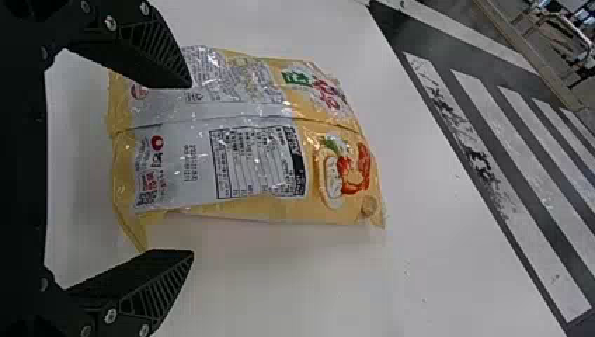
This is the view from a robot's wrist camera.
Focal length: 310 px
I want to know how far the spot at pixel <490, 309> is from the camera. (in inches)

13.0 in

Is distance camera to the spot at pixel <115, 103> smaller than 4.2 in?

no

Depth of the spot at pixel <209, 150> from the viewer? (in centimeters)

20.2 cm

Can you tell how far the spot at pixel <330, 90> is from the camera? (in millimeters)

302 mm

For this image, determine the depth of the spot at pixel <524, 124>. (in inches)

129.6 in

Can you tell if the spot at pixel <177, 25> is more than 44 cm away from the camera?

no

